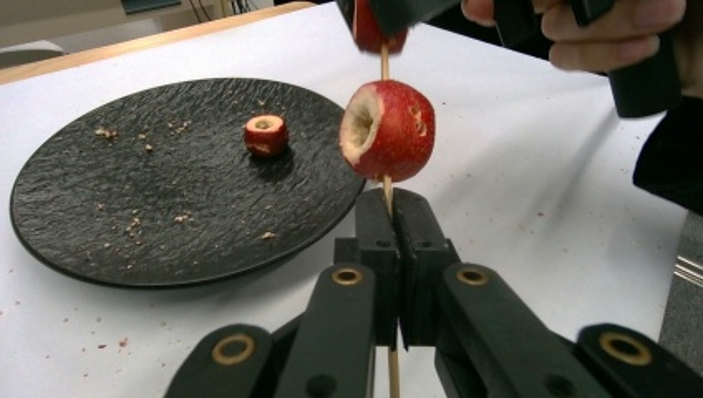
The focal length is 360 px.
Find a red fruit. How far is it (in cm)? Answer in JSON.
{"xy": [387, 130], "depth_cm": 8.7}
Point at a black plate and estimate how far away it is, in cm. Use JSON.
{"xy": [184, 213], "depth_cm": 20.9}
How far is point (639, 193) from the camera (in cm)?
25.7
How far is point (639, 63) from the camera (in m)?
0.158
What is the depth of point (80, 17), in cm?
122.1
